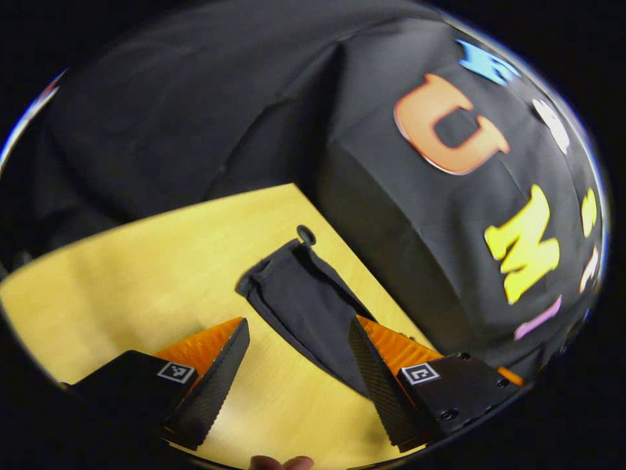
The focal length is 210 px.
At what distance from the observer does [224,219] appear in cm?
30.1

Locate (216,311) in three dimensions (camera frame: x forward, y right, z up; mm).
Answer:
(196, -105, -95)

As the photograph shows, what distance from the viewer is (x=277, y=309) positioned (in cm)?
25.0

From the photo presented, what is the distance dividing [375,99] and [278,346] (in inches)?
26.16

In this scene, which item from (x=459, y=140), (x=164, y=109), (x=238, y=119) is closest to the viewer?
(x=164, y=109)

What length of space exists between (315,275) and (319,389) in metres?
0.209

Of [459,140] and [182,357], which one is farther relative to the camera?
[459,140]

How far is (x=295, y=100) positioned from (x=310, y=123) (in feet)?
0.318

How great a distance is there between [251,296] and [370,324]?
0.160 meters

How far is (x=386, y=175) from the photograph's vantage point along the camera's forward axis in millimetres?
508

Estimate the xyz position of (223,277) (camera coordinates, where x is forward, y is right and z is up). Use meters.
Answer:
(0.235, -0.110, -0.058)

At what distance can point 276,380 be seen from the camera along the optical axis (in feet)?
0.590

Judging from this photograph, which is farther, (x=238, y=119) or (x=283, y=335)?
(x=238, y=119)

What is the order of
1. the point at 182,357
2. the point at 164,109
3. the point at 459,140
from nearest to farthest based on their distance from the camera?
the point at 182,357 < the point at 164,109 < the point at 459,140

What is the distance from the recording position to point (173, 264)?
192mm

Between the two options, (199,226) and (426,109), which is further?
(426,109)

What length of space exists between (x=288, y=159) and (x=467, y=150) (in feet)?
1.748

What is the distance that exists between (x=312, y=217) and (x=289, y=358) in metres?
0.407

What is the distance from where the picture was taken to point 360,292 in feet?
1.552

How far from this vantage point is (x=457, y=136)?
0.415m

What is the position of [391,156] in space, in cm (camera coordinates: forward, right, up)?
(49.0, 20.9, 23.6)

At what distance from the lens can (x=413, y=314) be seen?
23.65 inches

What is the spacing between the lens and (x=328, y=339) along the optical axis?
0.904 ft
